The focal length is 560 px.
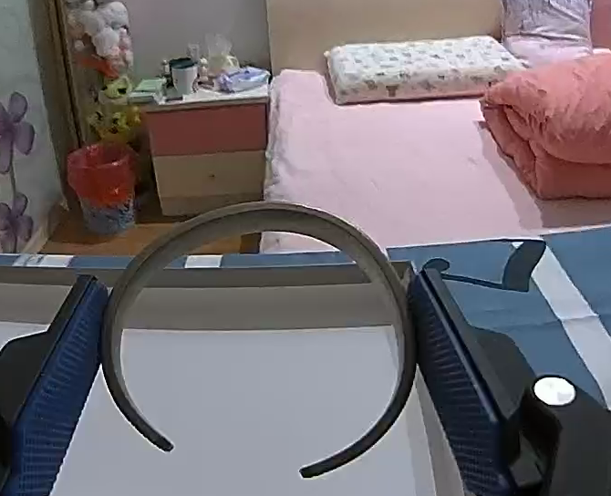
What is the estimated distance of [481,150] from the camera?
1384 millimetres

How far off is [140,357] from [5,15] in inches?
70.57

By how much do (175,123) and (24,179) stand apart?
59.0cm

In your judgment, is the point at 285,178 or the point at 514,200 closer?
the point at 514,200

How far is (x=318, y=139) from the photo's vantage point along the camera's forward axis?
1519 mm

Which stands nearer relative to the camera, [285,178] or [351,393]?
[351,393]

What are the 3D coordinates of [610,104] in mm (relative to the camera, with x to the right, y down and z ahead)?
(650, -270, 1036)

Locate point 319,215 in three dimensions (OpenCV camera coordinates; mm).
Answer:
(3, -7, 130)

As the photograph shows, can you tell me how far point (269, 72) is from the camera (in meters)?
2.132

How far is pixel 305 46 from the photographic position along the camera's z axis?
206.1cm

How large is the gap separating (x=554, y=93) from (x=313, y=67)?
3.890 feet

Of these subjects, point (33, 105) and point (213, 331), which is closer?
point (213, 331)

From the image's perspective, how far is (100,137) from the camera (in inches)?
81.88

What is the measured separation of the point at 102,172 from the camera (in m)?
1.899

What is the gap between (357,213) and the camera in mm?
1155

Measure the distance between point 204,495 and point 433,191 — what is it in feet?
3.426

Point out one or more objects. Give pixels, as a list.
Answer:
- grey plastic headband (391, 284)

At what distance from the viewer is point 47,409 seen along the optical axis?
8.1 cm
